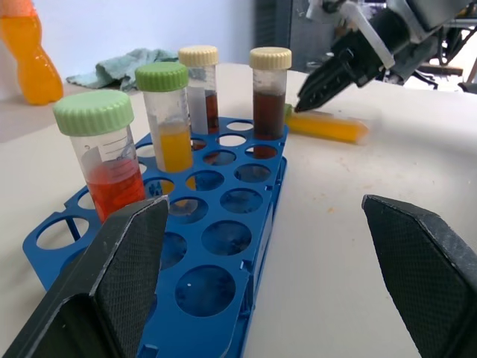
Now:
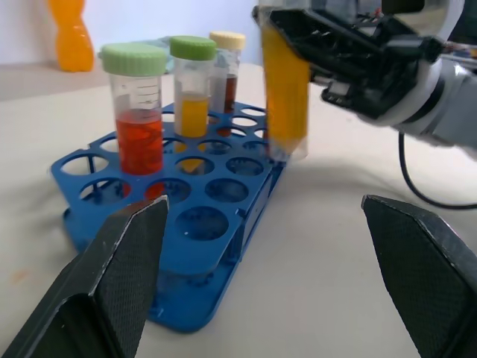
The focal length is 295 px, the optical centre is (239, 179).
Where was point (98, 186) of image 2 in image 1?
hidden
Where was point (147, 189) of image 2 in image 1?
hidden
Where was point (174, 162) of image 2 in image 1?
hidden
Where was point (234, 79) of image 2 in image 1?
[213, 95]
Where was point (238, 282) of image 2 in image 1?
[256, 338]
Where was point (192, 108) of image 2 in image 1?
[173, 141]
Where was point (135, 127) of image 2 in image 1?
[110, 187]
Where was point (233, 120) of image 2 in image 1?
[220, 140]
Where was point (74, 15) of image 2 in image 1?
[33, 45]
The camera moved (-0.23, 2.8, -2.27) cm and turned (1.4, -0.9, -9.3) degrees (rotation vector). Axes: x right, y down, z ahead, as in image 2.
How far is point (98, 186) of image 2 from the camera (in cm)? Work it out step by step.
Same point in image 1: hidden, so can't triangulate
Depth by eye ≈ 18.6 cm
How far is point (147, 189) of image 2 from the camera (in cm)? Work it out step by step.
Same point in image 1: hidden, so can't triangulate
Depth by eye ≈ 18.3 cm
